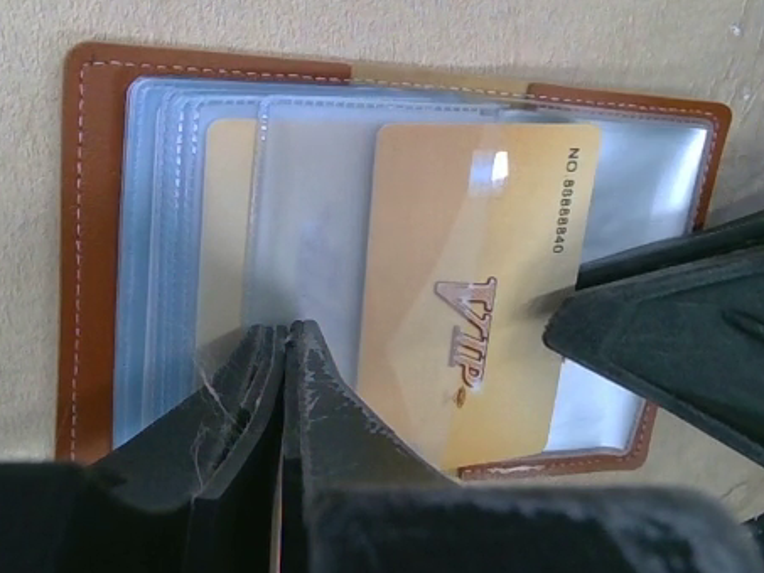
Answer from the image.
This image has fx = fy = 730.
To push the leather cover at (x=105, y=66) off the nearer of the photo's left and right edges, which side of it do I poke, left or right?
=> Right.
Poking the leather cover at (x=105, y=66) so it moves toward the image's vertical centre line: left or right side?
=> Left.
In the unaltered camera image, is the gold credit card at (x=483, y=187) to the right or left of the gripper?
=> Right.
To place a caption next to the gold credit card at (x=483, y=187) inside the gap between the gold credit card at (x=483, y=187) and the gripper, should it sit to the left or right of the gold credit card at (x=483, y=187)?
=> Left.
